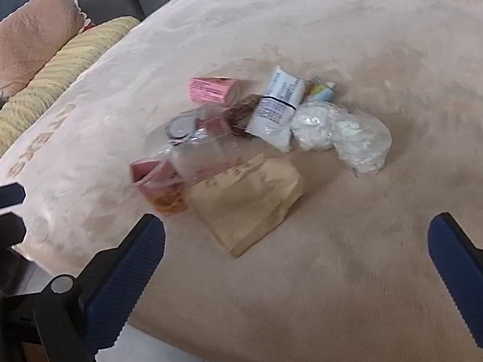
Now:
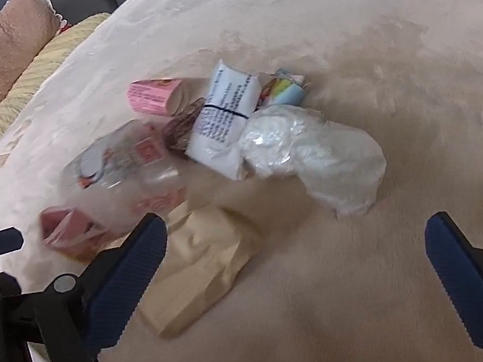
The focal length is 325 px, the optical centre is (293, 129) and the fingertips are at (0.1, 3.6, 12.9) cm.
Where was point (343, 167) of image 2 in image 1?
[366, 136]
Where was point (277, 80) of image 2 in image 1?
[315, 84]
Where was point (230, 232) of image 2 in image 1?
[293, 173]
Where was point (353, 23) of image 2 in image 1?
[370, 47]
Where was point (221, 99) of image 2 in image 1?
[278, 93]
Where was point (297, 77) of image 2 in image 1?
[329, 83]
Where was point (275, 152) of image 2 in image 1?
[316, 131]
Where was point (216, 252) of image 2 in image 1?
[279, 189]
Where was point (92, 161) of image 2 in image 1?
[182, 126]
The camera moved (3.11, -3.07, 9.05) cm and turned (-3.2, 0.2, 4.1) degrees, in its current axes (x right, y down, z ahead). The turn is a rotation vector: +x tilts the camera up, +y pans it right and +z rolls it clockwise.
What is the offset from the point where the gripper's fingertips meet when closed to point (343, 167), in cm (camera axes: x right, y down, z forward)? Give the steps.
In image 1: (366, 136)
Lens distortion: small
With the camera's turn undone = (366, 136) rotated by (3.2, -0.2, -4.1) degrees = (365, 113)
Parallax in y = 113 - 167 = -54 px
Pixels from centre = 113 - 129 = -16 px
Depth = (focal length * move down - pixels from centre * move ahead) / parallax = (325 * (-3.07) - (-16) * 9.05) / (-54) = (-997.75 - (-144.8)) / (-54) = -852.95 / (-54) = 15.8 cm
Right of the camera = (x - centre x) * depth / focal length = (343 - 293) * 15.8 / 325 = 2.4 cm
Down from the camera = (y - centre y) * depth / focal length = (167 - 129) * 15.8 / 325 = 1.8 cm
Offset = (right, down, depth) - fingertips = (2.4, 1.8, 15.8) - (0.1, 3.6, 12.9) = (2.3, -1.8, 2.9) cm
Between the fingers? no
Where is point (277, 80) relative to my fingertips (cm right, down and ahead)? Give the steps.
In image 1: (315, 84)
Lens distortion: small
With the camera's turn undone = (315, 84) rotated by (3.2, -0.2, -4.1) degrees = (310, 64)
Parallax in x = 310 - 277 = 33 px
Pixels from centre = 310 - 293 = 17 px
Depth = (focal length * move right - pixels from centre * move ahead) / parallax = (325 * 3.11 - 17 * 9.05) / 33 = (1010.75 - 153.85) / 33 = 856.9 / 33 = 26.0 cm
Right of the camera = (x - centre x) * depth / focal length = (277 - 293) * 26.0 / 325 = -1.3 cm
Down from the camera = (y - centre y) * depth / focal length = (80 - 129) * 26.0 / 325 = -3.9 cm
Offset = (right, down, depth) - fingertips = (-1.3, -3.9, 26.0) - (0.1, 3.6, 12.9) = (-1.4, -7.5, 13.1) cm
Between the fingers? no
